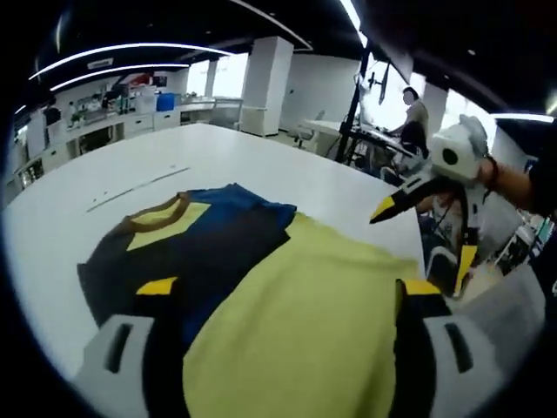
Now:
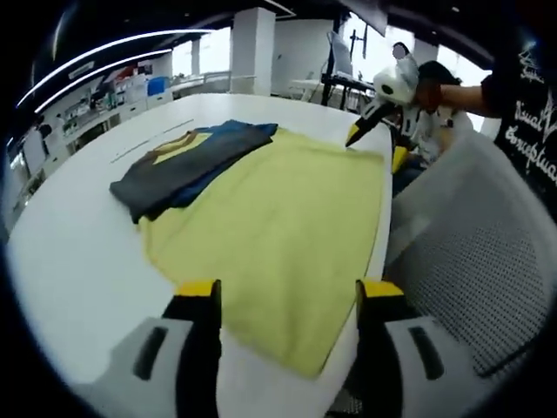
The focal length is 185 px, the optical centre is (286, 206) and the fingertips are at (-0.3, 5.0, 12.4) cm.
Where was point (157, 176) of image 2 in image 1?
[130, 279]
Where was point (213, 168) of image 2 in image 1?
[210, 290]
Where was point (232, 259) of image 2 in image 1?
out of view
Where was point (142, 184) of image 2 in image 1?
[112, 286]
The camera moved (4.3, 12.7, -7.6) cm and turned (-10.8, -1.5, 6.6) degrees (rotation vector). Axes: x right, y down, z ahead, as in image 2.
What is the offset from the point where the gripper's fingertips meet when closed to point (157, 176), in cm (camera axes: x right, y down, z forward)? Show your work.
In image 1: (130, 279)
Lens distortion: too large to triangulate
Depth: about 24.5 cm
Right of the camera: about -21.3 cm
Down from the camera: about -4.9 cm
From the fingertips = (right, down, depth) - fingertips = (-21.3, -4.9, 24.5) - (-0.3, 5.0, 12.4) = (-21.0, -9.9, 12.1) cm
If I closed now, would that point be between the fingertips? no
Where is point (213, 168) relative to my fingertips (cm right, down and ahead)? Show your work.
In image 1: (210, 290)
Lens distortion: too large to triangulate
Depth: about 26.6 cm
Right of the camera: about -11.3 cm
Down from the camera: about -5.9 cm
From the fingertips = (right, down, depth) - fingertips = (-11.3, -5.9, 26.6) - (-0.3, 5.0, 12.4) = (-11.0, -10.9, 14.2) cm
If I closed now, would that point be between the fingertips? no
